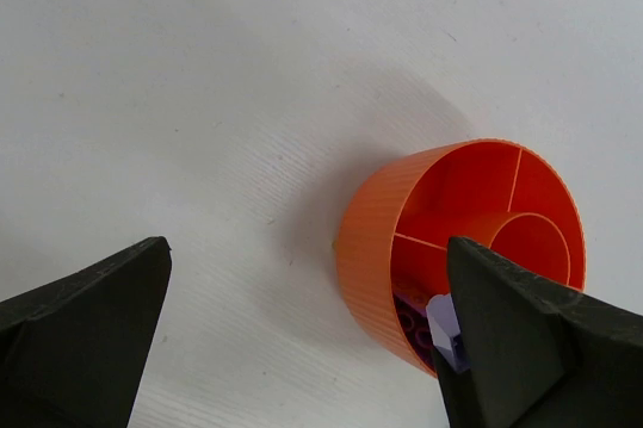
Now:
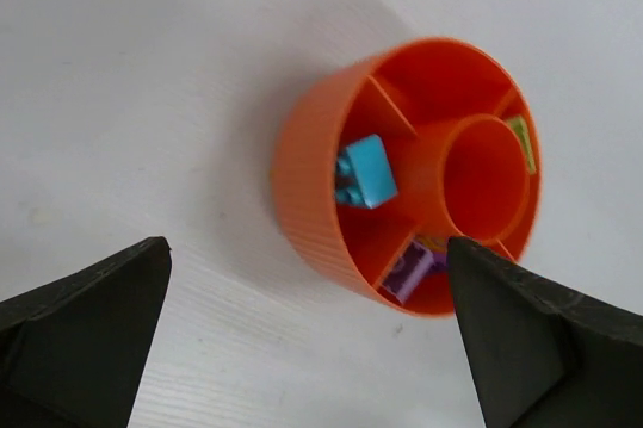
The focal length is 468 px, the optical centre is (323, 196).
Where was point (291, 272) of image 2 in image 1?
[348, 324]
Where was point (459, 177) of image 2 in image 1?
hidden
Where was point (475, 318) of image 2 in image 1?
on the gripper
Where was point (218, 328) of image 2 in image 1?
[281, 367]
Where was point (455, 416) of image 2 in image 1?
out of view
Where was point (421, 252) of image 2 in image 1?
hidden
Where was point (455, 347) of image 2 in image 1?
hidden
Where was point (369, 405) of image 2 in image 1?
out of view
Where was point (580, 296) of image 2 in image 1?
on the gripper
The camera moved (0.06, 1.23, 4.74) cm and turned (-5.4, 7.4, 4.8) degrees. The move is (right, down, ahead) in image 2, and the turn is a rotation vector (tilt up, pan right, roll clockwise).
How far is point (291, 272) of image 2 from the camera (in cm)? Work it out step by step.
In image 1: (348, 324)
Lens distortion: small
With the camera's turn undone = (348, 324) rotated by (5.4, -7.4, -4.8) degrees = (296, 278)
Shift in y = 278 - 272 = 6 px, too small to triangulate
Depth by eye ≈ 30.9 cm
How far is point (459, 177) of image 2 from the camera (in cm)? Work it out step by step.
In image 1: hidden, so can't triangulate
Depth by eye ≈ 27.0 cm
